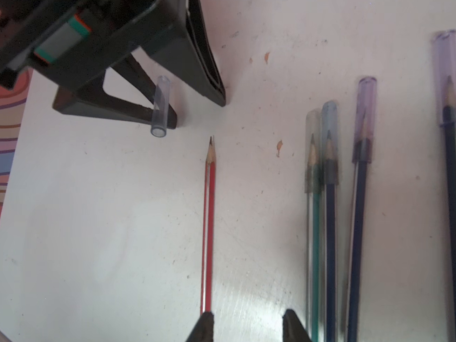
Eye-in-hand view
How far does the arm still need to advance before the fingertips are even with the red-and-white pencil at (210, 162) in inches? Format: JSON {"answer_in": 4.1}
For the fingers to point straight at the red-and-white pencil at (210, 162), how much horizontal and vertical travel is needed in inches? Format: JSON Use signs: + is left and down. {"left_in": 1.2, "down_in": -1.0}
